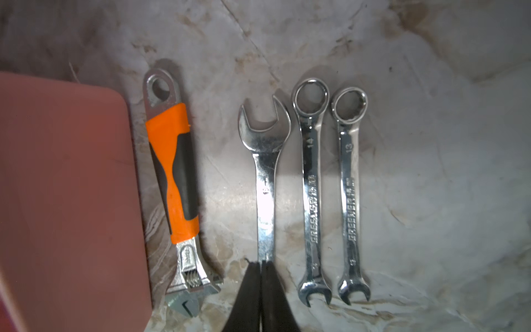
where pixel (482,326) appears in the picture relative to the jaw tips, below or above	Below
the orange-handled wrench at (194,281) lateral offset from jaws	Left: 61 mm
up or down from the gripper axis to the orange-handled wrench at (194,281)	Down
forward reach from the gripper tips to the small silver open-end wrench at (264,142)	61 mm
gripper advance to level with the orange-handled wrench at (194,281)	42 mm
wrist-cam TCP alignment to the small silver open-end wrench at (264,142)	Right: 1 mm, up: 43 mm
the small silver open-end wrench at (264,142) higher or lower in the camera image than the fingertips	Higher
